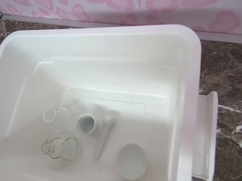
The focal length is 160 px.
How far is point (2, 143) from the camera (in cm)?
29.3
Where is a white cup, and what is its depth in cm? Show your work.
Location: (87, 123)
Edges: (76, 123), (97, 123)
Span in pixels = 97 - 76 = 21 px
Actual span ≈ 4.8 cm
Distance from the camera = focal length · actual span / span in pixels = 160 · 4.8 / 21 = 36.6 cm
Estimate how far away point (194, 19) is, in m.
0.370
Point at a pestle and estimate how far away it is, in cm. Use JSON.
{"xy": [104, 136], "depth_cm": 35.7}
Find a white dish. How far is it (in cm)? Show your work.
Location: (131, 161)
Edges: (117, 162), (147, 162)
Span in pixels = 147 - 117 = 30 px
Actual span ≈ 6.0 cm
Distance from the camera = focal length · actual span / span in pixels = 160 · 6.0 / 30 = 32.0 cm
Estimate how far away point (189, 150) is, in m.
0.158
